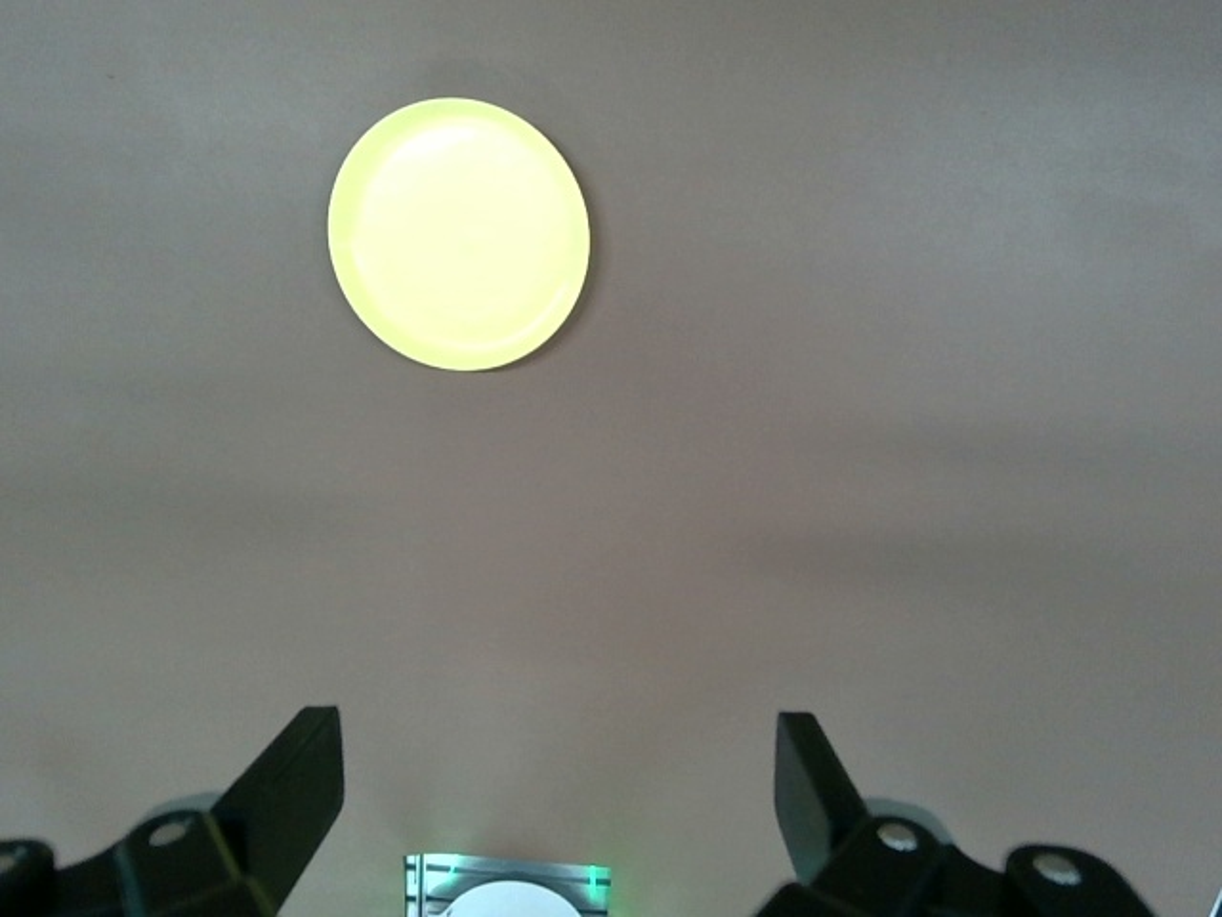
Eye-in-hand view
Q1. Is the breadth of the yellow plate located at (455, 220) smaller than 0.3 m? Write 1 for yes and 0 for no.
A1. 1

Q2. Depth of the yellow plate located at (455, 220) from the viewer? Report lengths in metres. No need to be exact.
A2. Roughly 0.53 m.

